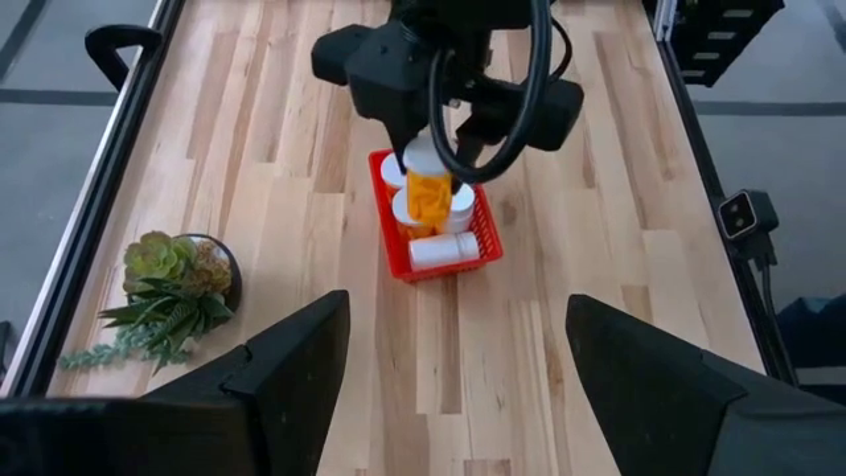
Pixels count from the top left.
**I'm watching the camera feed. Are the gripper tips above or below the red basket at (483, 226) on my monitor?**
below

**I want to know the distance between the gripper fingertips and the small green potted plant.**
35.1 cm

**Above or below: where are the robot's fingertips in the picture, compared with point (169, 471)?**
above

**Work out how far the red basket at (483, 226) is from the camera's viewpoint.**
44.8 cm

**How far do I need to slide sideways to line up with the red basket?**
4.8 cm to the right

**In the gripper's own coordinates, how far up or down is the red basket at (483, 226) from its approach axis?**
8.2 cm down

